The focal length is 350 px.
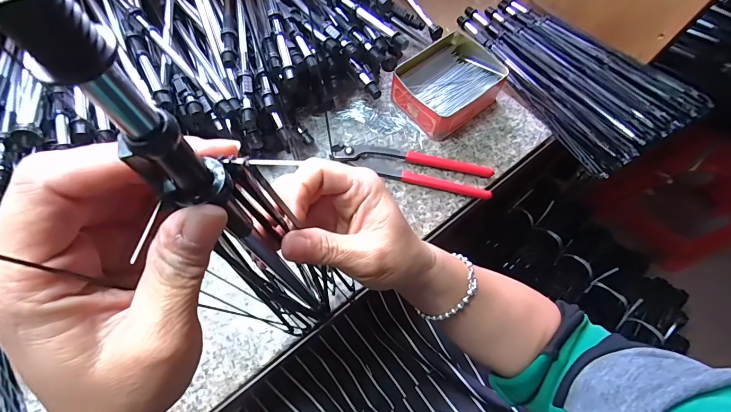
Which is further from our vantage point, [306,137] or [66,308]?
[306,137]

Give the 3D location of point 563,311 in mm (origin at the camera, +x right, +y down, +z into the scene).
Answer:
(177, 95, 310)

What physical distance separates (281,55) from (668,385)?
42.0 cm

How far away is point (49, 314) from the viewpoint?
10.4 centimetres

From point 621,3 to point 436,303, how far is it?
1.639ft

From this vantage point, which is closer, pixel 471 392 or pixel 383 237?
pixel 383 237

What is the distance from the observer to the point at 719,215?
1.062 metres

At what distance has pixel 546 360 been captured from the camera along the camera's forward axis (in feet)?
0.939

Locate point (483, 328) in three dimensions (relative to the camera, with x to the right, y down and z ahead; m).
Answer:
(0.101, 0.105, 0.295)

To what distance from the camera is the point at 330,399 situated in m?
0.479

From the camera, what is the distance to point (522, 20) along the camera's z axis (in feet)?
1.742

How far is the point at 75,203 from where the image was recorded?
10.6cm

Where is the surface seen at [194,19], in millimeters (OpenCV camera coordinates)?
(-217, -237, 439)

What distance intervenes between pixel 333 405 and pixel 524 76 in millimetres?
527

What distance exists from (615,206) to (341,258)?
5.122 feet

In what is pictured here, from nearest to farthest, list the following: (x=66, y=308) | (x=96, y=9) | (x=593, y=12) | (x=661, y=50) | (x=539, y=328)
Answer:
(x=66, y=308) < (x=539, y=328) < (x=96, y=9) < (x=661, y=50) < (x=593, y=12)

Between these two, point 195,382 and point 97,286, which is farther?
point 195,382

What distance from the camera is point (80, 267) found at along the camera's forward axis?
0.112m

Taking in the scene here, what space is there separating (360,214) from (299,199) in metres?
0.042

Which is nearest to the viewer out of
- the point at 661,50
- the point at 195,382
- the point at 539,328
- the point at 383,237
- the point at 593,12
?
the point at 383,237

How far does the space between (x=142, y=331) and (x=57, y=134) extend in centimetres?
30.2

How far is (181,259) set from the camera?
0.119 meters

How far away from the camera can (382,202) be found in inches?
8.38
